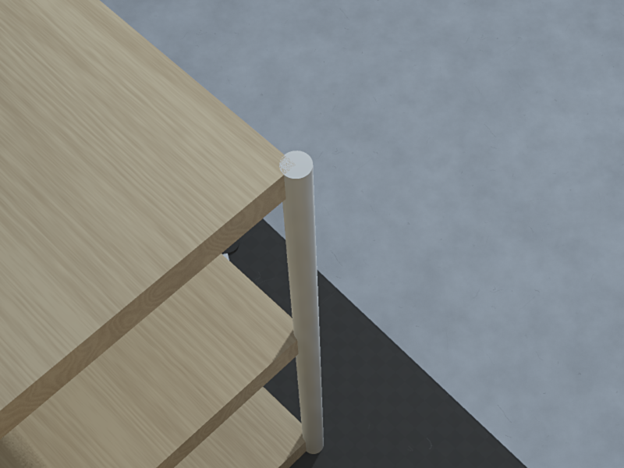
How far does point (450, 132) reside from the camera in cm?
162.3

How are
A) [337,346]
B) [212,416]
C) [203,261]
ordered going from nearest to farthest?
[203,261]
[212,416]
[337,346]

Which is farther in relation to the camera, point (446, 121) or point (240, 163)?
point (446, 121)

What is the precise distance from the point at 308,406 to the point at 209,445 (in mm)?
89

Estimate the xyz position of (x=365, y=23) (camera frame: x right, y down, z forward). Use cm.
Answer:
(8.4, -33.2, 173.2)

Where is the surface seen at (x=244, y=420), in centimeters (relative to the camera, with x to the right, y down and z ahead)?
(-4.2, 11.6, 68.6)

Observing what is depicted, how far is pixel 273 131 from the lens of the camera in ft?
5.35

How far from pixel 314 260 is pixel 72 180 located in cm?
11.5

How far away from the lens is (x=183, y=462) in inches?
26.50

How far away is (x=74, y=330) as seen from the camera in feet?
1.27

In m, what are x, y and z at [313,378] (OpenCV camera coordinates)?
(0.001, 0.077, 0.588)

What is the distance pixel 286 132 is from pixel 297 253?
1.17m

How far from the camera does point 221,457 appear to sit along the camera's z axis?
67.4cm

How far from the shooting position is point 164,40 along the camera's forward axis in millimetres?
1722

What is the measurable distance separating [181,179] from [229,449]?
0.984 feet

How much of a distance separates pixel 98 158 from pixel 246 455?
11.90 inches

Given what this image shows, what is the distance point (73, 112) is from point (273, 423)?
1.007 feet

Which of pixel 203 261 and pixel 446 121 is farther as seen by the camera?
pixel 446 121

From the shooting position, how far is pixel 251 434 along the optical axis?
0.68 metres

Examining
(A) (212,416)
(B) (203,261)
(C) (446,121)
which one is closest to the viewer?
(B) (203,261)

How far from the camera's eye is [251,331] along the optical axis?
551mm

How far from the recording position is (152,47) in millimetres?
452
